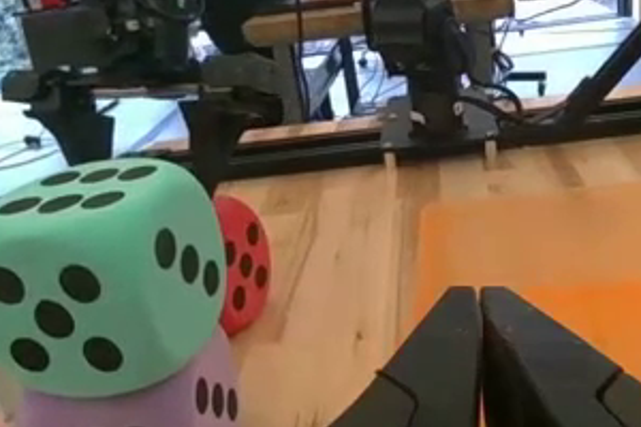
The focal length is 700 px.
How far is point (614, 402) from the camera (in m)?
0.067
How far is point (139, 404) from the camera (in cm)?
29.5
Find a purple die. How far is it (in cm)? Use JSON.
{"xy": [142, 413], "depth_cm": 29.7}
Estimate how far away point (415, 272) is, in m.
0.521
